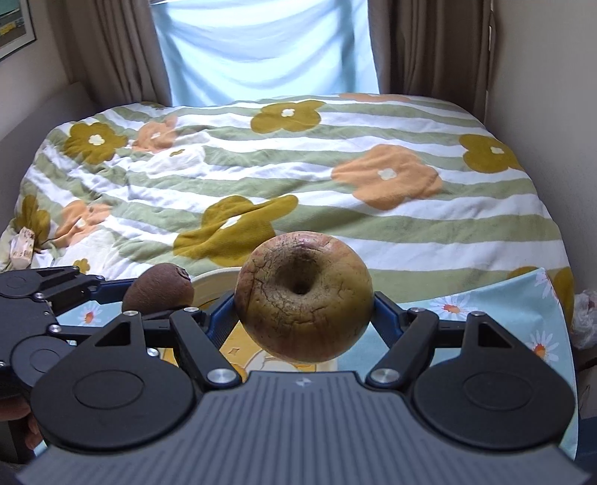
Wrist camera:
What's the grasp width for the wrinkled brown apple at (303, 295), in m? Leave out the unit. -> 0.061
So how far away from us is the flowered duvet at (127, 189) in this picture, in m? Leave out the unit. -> 0.842
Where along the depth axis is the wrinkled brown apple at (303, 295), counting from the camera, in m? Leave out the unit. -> 0.113
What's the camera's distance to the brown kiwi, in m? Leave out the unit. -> 0.181
